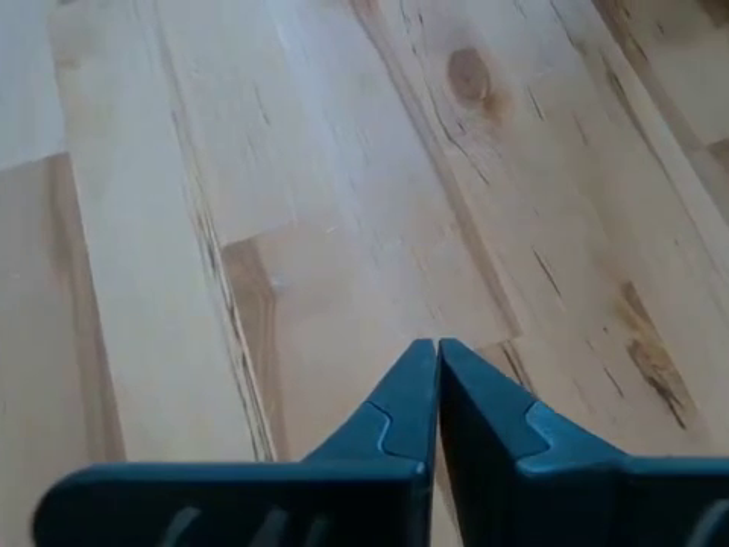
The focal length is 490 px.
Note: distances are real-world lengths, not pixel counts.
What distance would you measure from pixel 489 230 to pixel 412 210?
2.9 centimetres

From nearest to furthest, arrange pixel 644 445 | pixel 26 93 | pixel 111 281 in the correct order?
pixel 644 445 < pixel 111 281 < pixel 26 93

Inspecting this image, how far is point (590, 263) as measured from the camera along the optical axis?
16.9cm

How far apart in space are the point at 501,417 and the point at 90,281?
15.4cm

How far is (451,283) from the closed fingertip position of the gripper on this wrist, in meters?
0.06

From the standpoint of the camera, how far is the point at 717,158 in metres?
0.18

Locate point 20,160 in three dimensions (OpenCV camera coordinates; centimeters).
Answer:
(-12.6, -4.1, 18.7)

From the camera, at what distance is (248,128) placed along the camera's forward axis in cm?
18.9

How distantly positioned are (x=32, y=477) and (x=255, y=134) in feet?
0.44

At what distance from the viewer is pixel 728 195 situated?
17.5cm

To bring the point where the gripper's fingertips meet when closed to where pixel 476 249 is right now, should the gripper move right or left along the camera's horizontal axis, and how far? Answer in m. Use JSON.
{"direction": "right", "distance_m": 0.022}

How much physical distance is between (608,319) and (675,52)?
4.76 inches

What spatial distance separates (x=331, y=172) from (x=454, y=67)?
2.64 inches

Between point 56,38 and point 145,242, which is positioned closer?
point 145,242

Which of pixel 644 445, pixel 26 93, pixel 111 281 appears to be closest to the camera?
pixel 644 445

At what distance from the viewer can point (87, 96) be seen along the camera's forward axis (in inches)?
7.66

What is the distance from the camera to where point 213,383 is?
161 millimetres

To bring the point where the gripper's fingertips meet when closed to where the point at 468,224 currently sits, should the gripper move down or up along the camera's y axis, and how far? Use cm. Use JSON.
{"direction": "up", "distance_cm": 3.7}

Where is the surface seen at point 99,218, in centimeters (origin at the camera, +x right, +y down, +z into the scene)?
(-9.3, -2.0, 17.9)

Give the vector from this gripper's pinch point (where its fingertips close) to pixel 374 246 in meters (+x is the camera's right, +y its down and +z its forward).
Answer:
(-0.013, -0.028, 0.065)

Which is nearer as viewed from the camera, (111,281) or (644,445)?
(644,445)

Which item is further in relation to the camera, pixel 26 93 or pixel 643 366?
pixel 26 93

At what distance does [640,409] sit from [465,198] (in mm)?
92

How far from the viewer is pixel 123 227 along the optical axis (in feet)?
0.58

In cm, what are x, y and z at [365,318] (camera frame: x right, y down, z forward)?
(0.1, 1.5, 16.5)

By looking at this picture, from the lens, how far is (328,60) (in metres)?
0.20

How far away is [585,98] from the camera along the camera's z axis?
7.46 inches
